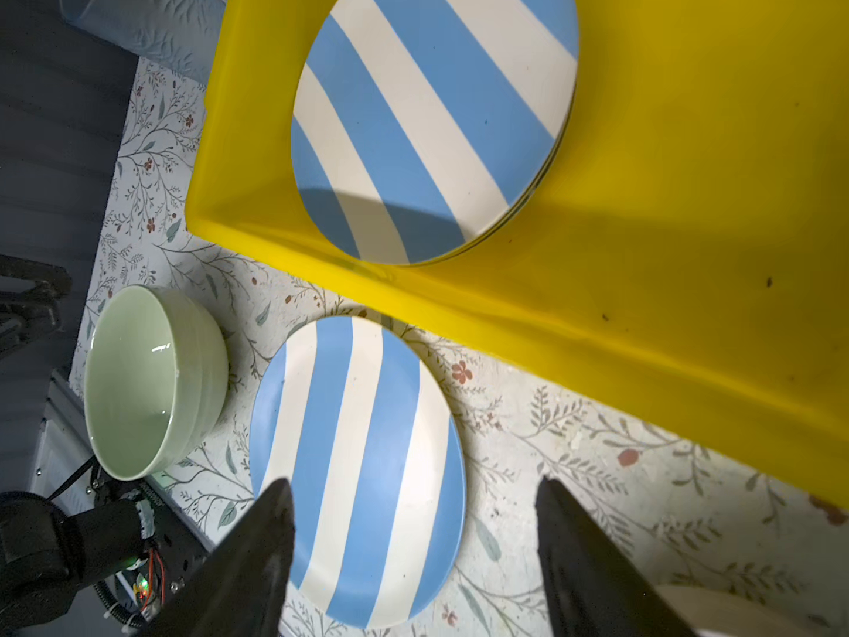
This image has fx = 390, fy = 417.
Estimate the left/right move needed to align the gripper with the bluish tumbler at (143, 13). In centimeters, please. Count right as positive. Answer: -20.0
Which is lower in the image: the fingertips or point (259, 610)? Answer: point (259, 610)
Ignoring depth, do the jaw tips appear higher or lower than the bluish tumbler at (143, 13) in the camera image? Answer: lower
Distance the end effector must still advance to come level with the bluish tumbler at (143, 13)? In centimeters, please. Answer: 28.5
